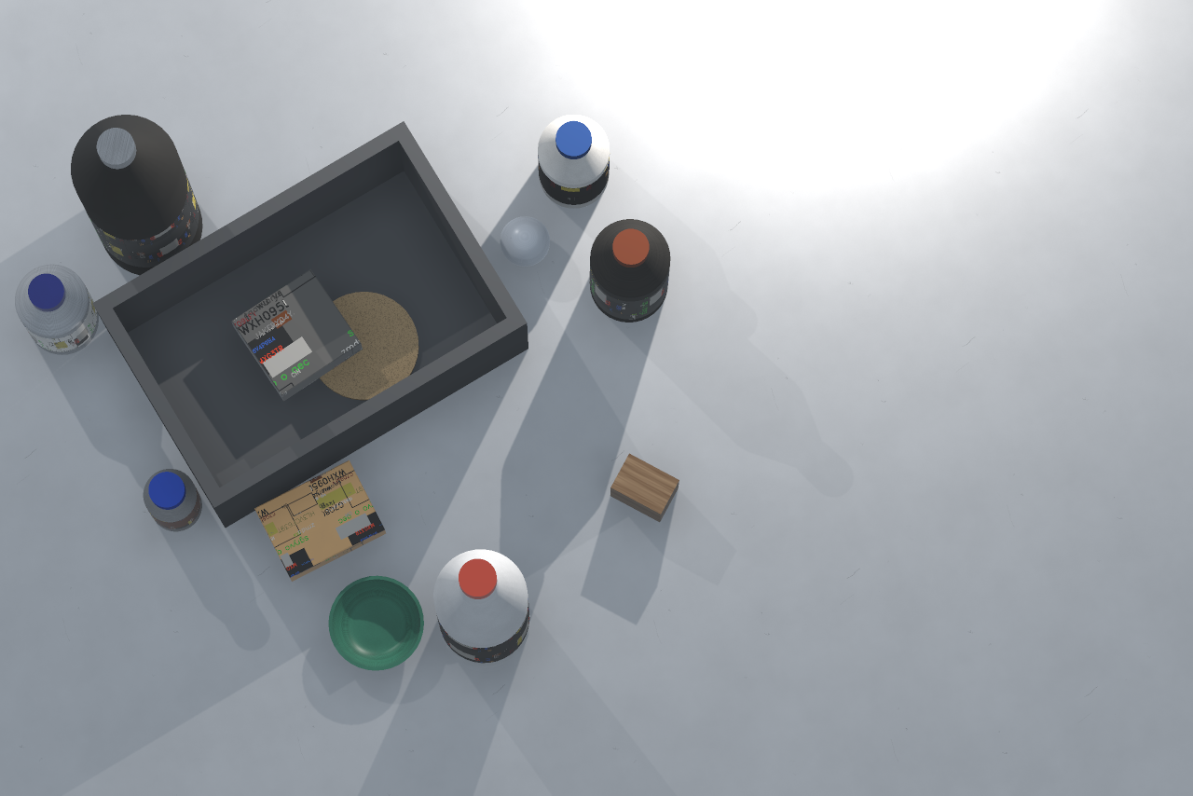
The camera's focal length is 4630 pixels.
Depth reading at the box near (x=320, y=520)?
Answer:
Roughly 3.90 metres.
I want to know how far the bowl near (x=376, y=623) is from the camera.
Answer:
Roughly 3.91 metres.
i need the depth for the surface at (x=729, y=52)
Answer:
Roughly 3.99 metres.
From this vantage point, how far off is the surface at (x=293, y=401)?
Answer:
Roughly 3.94 metres.
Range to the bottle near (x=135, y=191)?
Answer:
Roughly 3.70 metres.
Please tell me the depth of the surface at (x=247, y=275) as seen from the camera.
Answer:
Roughly 3.96 metres.
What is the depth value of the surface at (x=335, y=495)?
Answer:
Roughly 3.90 metres.
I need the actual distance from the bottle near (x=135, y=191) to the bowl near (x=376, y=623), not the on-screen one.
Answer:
Roughly 0.45 metres.
